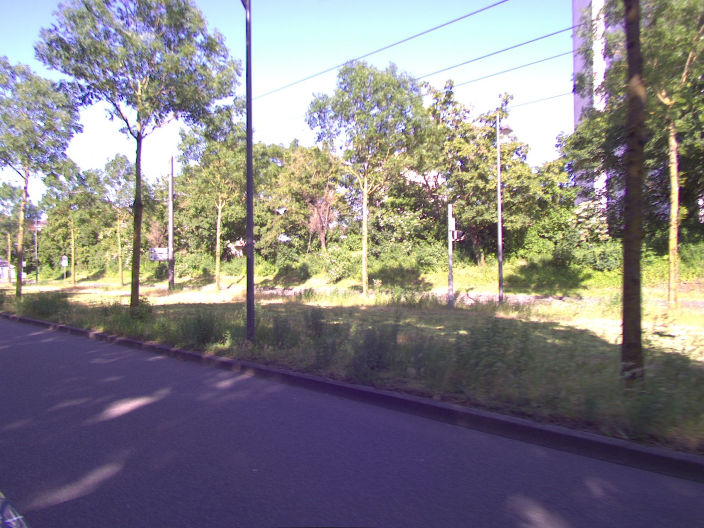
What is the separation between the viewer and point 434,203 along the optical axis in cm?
3215

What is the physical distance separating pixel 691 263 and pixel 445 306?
13675 millimetres

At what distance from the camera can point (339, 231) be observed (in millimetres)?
36744

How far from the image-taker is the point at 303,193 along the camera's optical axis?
39140mm

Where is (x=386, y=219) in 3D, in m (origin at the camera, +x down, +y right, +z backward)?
(-3.07, 2.43, -31.63)

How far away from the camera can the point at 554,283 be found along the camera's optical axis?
22.7 m

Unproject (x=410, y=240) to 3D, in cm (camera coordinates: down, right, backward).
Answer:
(-165, 413, -3139)

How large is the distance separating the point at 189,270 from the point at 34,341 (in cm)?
3621

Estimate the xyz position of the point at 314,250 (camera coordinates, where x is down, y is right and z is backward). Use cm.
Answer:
(-108, -309, -3618)

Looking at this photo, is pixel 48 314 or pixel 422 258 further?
pixel 422 258

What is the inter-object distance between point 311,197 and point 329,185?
23.3ft

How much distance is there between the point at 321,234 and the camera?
34.5 metres

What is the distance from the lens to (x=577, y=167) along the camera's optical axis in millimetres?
32131

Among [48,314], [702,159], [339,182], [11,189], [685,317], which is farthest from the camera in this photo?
[11,189]

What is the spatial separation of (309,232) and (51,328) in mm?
29776

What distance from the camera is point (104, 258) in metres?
56.8

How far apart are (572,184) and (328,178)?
1638 cm

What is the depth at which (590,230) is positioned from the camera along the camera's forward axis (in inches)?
963

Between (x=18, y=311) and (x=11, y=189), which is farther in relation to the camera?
(x=11, y=189)

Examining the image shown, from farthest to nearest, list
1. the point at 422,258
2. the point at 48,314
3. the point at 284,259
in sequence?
the point at 284,259 → the point at 422,258 → the point at 48,314

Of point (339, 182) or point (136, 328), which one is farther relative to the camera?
point (339, 182)

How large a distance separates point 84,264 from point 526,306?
6239 centimetres

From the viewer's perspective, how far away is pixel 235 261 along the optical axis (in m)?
41.0
